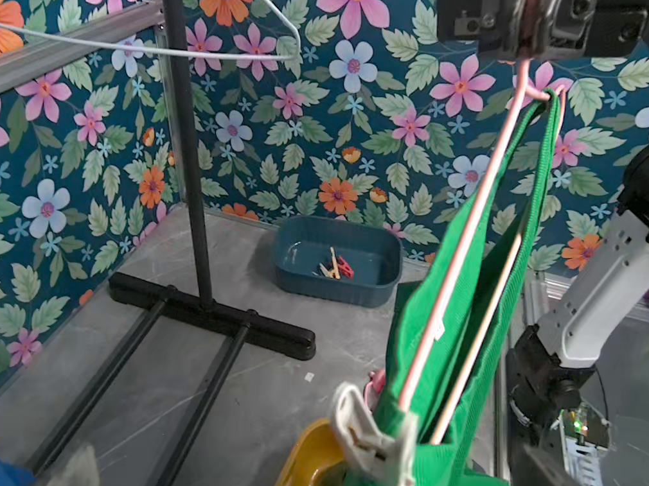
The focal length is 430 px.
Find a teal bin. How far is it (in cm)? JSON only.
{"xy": [368, 246], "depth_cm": 91.6}
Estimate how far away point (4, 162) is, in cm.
61.1
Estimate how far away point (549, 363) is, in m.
0.571
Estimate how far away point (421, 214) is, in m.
0.933
